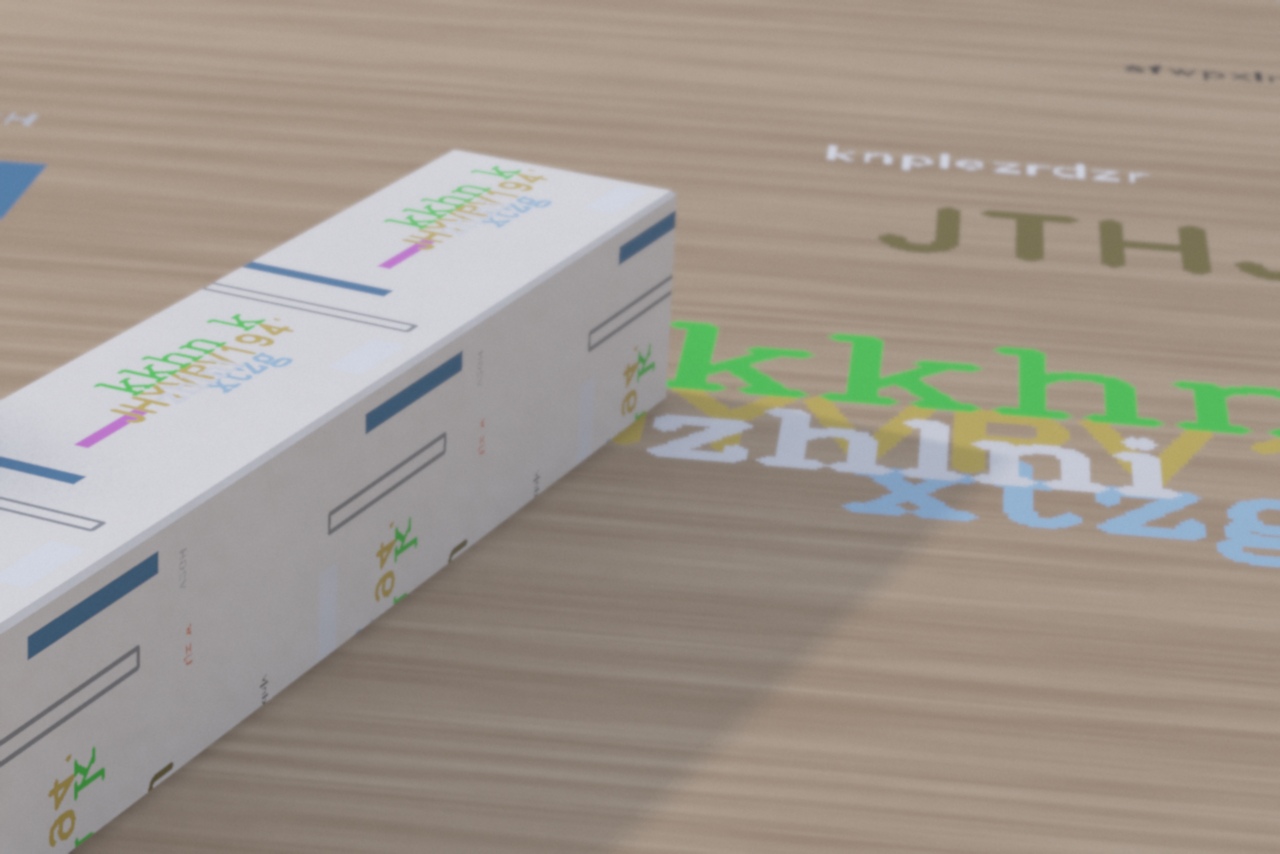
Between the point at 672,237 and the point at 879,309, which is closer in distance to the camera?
the point at 672,237

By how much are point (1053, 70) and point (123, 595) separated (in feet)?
1.318

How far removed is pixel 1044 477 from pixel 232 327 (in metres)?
0.141

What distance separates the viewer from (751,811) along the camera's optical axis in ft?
1.543

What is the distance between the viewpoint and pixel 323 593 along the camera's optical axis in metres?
0.501

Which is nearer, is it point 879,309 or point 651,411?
point 651,411

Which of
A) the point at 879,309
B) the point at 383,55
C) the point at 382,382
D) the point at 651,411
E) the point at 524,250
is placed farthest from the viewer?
the point at 383,55

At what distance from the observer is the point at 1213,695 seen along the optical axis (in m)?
0.510

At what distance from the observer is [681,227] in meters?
0.691

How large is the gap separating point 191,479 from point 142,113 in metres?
0.286

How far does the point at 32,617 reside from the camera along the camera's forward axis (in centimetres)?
43.0

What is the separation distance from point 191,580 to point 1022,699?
120 millimetres

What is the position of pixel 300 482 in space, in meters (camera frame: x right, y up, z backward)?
(-0.046, -0.008, -0.488)

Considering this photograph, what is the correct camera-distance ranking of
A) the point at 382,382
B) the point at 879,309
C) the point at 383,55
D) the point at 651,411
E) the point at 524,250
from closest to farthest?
the point at 382,382 < the point at 524,250 < the point at 651,411 < the point at 879,309 < the point at 383,55

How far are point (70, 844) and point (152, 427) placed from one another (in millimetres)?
63

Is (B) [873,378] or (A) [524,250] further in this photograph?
(B) [873,378]

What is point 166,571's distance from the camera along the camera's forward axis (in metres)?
0.458

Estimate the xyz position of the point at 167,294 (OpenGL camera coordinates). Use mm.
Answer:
(-84, 24, -642)

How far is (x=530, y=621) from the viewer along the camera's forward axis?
1.711ft

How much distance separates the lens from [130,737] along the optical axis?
0.458 meters

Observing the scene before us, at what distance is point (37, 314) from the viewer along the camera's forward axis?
2.065 ft

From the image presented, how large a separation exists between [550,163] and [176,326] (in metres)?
0.213

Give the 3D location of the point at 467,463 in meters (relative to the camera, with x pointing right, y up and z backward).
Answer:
(-0.026, -0.005, -0.536)
